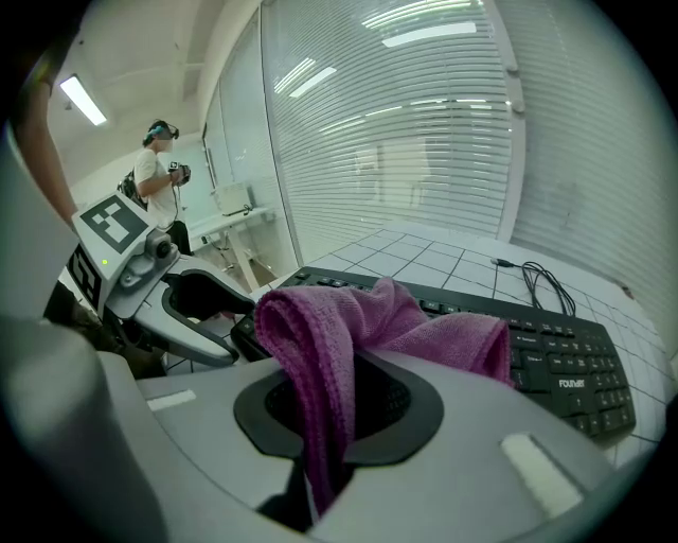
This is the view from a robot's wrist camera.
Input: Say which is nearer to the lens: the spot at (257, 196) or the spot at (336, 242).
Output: the spot at (336, 242)
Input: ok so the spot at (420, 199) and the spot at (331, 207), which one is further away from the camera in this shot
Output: the spot at (331, 207)
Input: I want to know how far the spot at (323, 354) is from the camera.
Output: 6.6 cm
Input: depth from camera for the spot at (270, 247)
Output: 145.2 cm
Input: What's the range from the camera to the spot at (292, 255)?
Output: 116.2 cm
